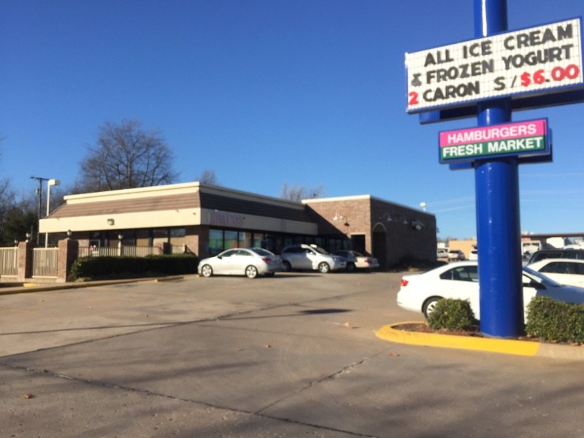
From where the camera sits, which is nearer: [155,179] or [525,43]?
[525,43]

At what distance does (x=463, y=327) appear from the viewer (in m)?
9.30

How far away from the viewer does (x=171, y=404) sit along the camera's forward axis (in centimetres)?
569

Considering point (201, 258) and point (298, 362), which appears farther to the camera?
point (201, 258)

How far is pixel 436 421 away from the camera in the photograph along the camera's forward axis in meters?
5.16

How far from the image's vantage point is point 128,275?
24.3 m

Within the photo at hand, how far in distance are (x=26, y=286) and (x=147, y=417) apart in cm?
1796

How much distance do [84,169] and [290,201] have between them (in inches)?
1190

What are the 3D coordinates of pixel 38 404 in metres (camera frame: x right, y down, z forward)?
(-2.78, 2.03, 5.65)

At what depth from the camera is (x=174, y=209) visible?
28297 millimetres

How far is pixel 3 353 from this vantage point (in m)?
8.27

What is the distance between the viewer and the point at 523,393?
19.9 ft

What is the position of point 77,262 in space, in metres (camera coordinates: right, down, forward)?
(-9.36, 1.90, 22.55)

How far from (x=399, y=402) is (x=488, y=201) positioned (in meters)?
4.81

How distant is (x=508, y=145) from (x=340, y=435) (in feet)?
20.9

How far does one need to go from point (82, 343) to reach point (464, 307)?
22.3 ft

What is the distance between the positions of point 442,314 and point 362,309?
492 centimetres

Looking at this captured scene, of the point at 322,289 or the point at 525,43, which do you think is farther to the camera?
the point at 322,289

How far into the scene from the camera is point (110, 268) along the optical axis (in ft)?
77.4

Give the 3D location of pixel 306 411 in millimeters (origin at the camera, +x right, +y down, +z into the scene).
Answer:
(151, 2036, 5465)

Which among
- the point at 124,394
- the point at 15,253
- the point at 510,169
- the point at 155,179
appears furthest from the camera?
the point at 155,179

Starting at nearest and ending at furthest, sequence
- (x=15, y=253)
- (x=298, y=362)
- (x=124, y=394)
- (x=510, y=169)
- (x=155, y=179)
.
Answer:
(x=124, y=394) → (x=298, y=362) → (x=510, y=169) → (x=15, y=253) → (x=155, y=179)

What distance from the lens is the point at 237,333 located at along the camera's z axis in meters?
10.0
